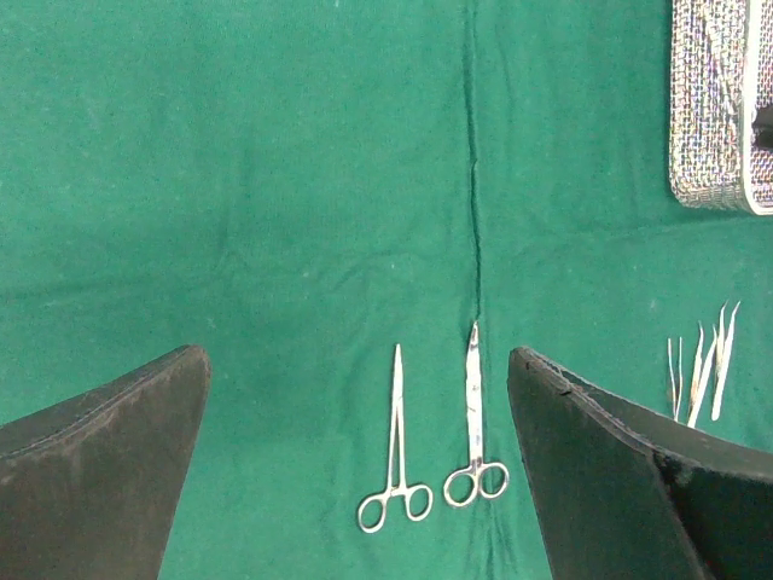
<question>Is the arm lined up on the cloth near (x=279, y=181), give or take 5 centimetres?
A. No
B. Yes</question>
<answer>A.</answer>
